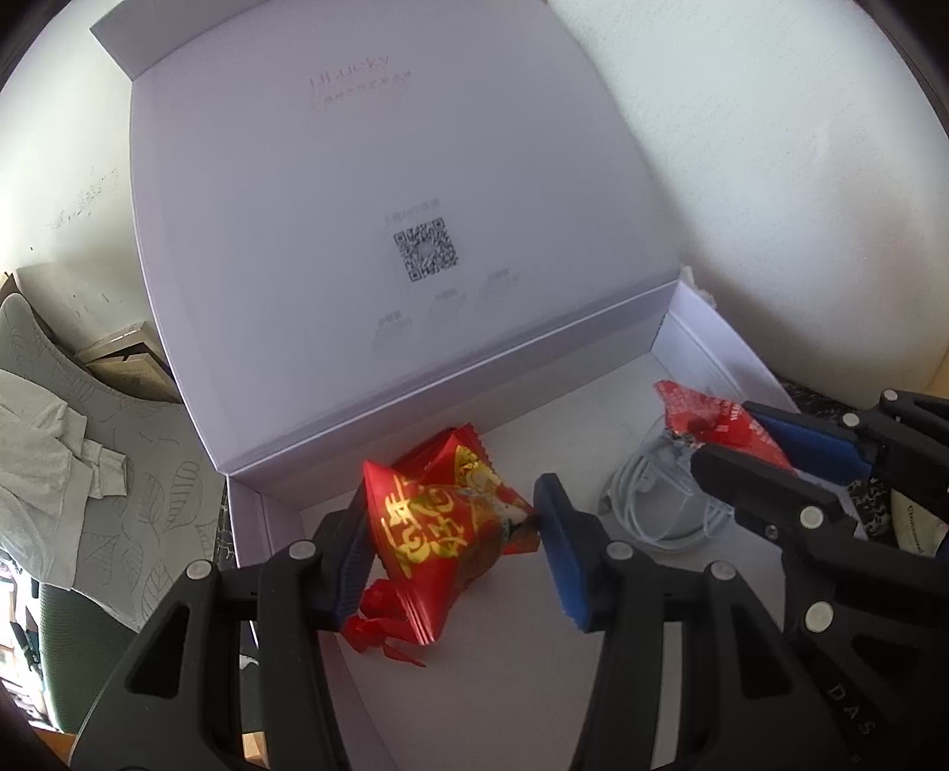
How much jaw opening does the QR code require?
0.7 inches
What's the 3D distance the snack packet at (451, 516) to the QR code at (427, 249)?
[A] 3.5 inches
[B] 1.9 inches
[A] 3.5 inches
